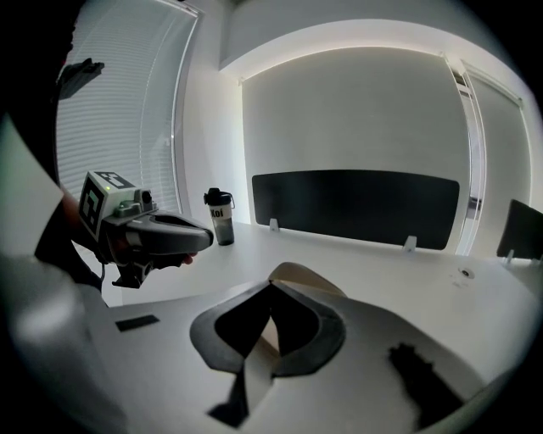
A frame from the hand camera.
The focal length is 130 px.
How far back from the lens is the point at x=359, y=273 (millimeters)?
~278 mm

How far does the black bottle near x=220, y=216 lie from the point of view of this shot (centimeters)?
~40.7 cm

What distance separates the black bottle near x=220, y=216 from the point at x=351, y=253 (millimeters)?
~448 mm

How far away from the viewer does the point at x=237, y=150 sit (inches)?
~28.4 in

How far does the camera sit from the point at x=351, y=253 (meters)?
~0.365 m

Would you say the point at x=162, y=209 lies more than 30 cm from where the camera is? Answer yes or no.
Yes

